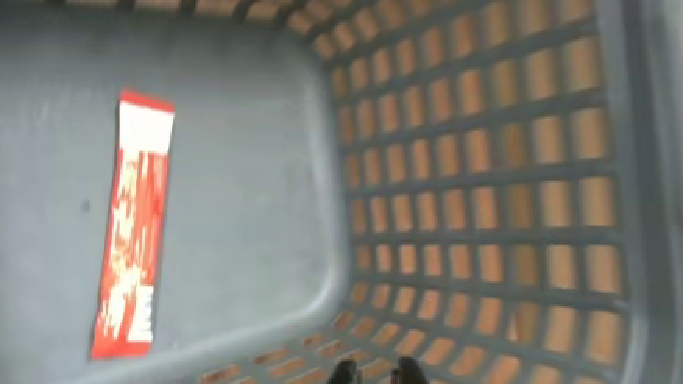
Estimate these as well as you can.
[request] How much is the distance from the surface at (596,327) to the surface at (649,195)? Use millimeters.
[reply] 75
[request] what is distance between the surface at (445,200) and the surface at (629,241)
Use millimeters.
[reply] 124
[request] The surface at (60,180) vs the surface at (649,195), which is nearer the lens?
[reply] surface at (649,195)
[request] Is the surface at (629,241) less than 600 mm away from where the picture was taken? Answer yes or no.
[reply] yes
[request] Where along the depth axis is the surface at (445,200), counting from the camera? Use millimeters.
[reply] 343
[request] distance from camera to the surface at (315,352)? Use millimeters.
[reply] 348
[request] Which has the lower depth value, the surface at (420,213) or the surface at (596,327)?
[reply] surface at (596,327)
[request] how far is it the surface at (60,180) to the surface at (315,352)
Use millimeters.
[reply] 190
